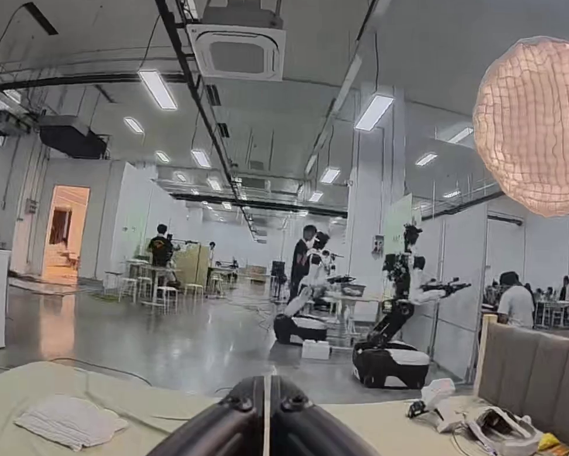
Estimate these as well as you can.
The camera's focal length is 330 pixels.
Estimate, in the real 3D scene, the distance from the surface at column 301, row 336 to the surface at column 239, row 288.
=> 4.12 m or so.
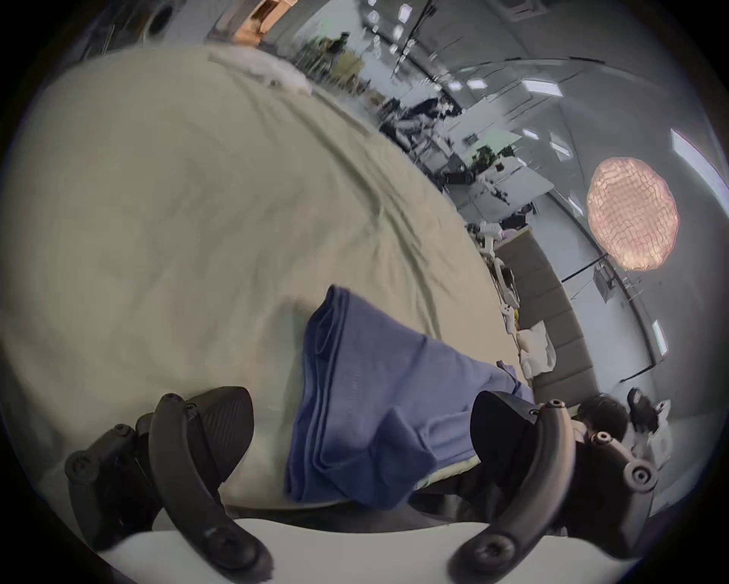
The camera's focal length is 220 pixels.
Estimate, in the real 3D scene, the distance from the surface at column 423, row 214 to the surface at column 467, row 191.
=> 3.89 m or so.
